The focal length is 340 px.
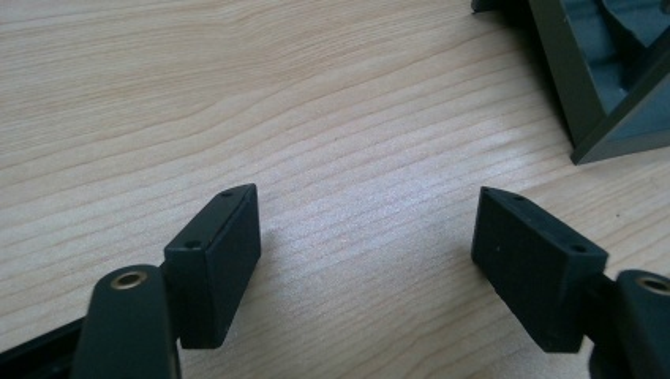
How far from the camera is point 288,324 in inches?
3.79

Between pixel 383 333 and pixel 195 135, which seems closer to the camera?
pixel 383 333

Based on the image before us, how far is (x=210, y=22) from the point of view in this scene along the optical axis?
6.33 inches

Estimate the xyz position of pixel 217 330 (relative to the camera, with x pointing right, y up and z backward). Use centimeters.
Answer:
(-2.2, -2.8, -6.6)

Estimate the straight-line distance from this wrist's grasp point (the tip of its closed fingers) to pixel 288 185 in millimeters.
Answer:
28

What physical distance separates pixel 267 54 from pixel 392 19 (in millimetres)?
63

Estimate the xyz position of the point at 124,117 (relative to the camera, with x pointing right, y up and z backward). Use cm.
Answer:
(-8.1, 2.8, -13.2)

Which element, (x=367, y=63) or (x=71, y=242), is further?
(x=367, y=63)

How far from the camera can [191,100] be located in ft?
0.449

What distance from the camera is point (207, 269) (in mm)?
63

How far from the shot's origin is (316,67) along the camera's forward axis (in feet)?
0.483

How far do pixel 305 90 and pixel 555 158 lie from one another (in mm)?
99

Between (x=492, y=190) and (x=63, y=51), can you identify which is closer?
(x=492, y=190)

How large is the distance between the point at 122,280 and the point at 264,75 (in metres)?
0.105

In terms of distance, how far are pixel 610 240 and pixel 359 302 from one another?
8.3 centimetres

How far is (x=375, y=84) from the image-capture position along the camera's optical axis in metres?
0.142

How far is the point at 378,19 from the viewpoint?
163mm

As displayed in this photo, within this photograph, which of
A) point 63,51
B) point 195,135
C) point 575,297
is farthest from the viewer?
point 63,51

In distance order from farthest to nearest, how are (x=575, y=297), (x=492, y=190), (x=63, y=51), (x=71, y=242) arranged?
(x=63, y=51)
(x=71, y=242)
(x=492, y=190)
(x=575, y=297)

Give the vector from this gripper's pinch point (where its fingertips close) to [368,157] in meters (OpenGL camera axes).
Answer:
(0.002, 0.018, -0.012)

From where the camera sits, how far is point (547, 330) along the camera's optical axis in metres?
0.066

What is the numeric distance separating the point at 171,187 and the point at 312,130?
0.177ft

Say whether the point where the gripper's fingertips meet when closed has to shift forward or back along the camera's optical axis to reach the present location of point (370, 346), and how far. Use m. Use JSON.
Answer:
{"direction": "back", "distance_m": 0.019}

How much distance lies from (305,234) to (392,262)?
0.029 m

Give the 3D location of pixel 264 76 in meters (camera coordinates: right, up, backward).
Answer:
(-0.029, 0.047, -0.144)

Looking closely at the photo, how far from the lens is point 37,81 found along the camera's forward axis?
0.141 meters

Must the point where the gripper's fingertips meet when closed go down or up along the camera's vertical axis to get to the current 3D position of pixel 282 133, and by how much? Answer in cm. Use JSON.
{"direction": "up", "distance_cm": 2.8}
